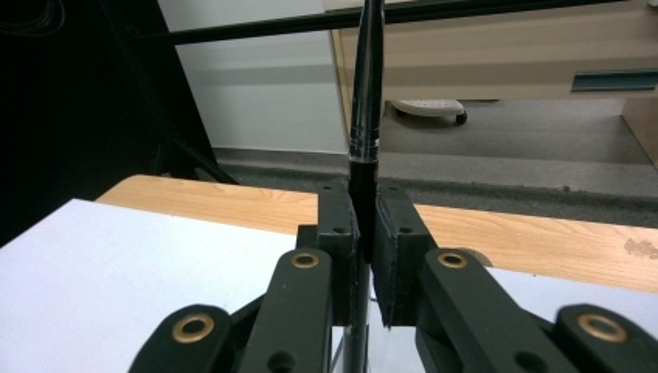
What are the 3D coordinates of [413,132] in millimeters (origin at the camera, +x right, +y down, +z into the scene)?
(439, -277, 1720)

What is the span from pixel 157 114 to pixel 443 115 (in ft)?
4.32

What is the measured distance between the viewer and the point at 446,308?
0.06m

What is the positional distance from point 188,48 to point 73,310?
1369 mm

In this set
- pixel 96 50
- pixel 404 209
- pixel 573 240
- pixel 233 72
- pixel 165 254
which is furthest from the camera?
pixel 233 72

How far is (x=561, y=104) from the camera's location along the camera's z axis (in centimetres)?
171.8

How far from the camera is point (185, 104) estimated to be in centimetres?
139.9

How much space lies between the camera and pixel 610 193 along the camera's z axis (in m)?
1.17

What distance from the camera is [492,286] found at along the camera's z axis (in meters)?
0.06

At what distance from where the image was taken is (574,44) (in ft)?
3.30

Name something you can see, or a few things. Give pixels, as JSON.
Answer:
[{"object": "slim black pen", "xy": [365, 115]}]

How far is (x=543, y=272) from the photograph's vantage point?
11.67 inches

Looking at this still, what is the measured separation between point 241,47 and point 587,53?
3.961ft

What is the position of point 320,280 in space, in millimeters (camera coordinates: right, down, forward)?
(-1, 18, 65)

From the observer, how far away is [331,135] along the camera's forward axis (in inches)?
59.29

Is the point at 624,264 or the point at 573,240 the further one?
the point at 573,240

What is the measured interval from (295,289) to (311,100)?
1421mm

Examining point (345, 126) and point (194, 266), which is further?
point (345, 126)
